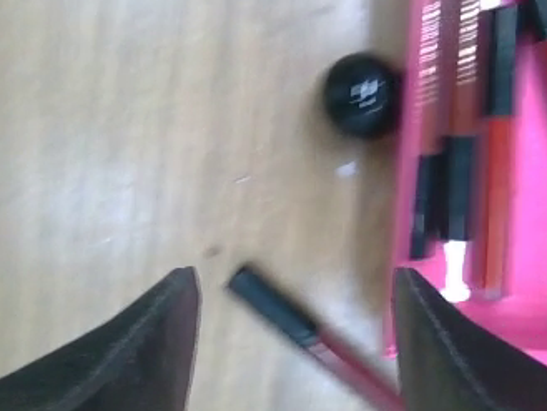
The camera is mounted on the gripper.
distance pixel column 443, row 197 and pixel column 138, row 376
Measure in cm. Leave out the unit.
15.2
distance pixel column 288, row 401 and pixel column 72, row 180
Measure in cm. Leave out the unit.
11.9
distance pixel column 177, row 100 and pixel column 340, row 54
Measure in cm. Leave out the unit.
6.3
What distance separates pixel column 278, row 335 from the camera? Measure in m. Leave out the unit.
0.256
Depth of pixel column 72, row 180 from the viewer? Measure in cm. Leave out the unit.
24.8
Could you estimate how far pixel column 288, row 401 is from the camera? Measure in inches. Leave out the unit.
10.2
